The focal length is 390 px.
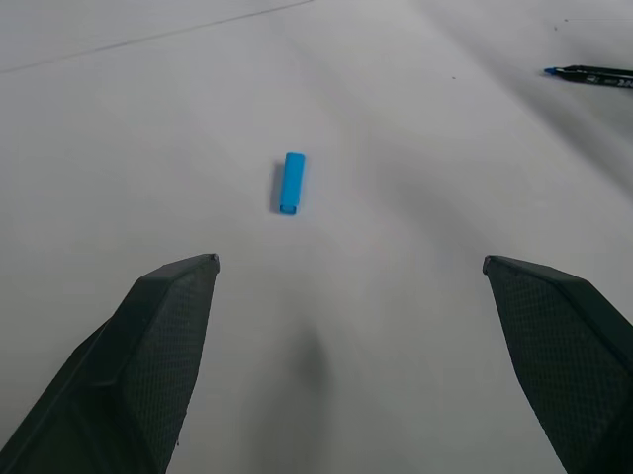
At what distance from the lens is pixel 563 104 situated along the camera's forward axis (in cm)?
26.6

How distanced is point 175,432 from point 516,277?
0.255ft

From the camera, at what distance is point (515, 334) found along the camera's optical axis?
87 mm

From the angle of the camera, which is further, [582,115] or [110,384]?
[582,115]

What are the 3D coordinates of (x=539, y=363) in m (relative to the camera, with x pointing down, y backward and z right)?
(0.025, -0.077, 0.045)

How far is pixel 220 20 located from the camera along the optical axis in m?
0.286

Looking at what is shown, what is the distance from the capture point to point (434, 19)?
311 millimetres

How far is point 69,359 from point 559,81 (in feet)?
1.096

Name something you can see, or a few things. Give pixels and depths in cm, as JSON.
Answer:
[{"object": "cap", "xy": [293, 181], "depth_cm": 19.0}]

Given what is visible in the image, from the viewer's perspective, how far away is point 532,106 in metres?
0.261

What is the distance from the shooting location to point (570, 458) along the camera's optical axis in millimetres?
68

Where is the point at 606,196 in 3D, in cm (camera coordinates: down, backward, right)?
(-2.4, -22.1, 16.7)

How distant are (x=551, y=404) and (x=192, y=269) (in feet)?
0.251

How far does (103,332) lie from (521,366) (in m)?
0.083

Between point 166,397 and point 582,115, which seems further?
point 582,115

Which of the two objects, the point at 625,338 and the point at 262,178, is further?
the point at 262,178

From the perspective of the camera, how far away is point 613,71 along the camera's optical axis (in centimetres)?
27.4

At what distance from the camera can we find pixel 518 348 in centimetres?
8.6
